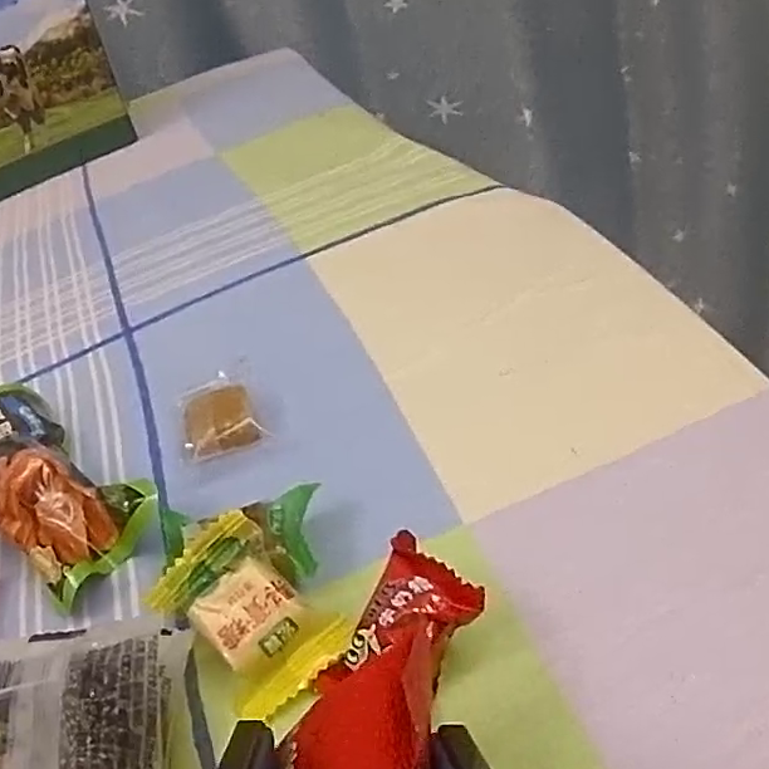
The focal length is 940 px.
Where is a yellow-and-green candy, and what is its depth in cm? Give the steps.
Position in the image: (248, 615)
Edges: (222, 512), (275, 714)
Size in pixels = √((275 - 222)² + (714 - 512)²) = 209 px
True size ≈ 5.1 cm
Depth = focal length × true size / size in pixels = 940 × 5.1 / 209 = 22.9 cm
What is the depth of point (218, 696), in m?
0.218
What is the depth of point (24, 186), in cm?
56.4
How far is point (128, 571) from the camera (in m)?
0.260
